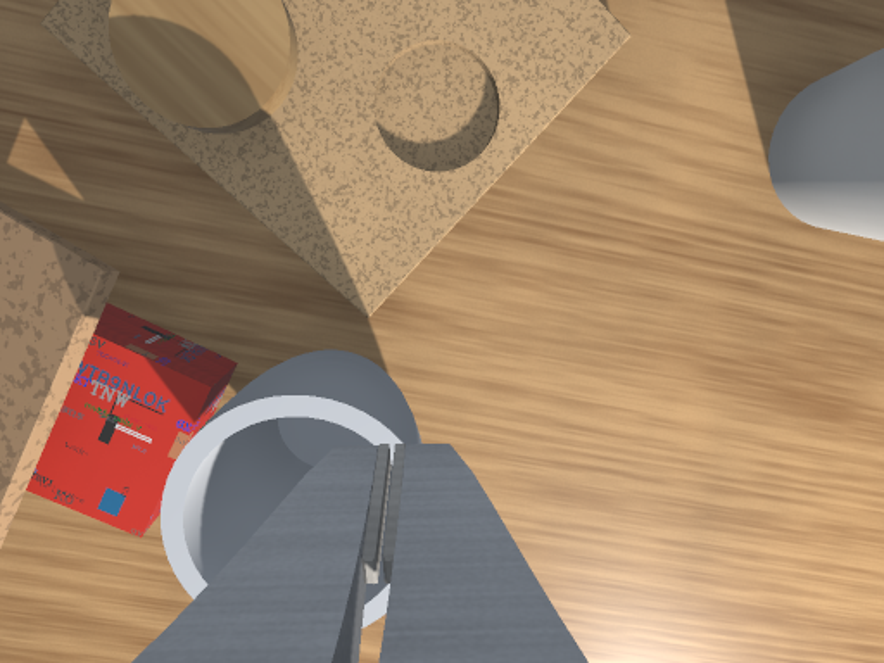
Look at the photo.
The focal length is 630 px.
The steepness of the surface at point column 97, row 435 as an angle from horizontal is 0 degrees.
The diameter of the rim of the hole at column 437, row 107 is 0.039 metres.
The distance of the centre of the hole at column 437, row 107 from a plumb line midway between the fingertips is 0.075 metres.
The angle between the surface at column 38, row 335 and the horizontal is 17 degrees.
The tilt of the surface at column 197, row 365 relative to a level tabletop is 90 degrees.
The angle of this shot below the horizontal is 79 degrees.
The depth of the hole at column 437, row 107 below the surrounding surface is 0.006 metres.
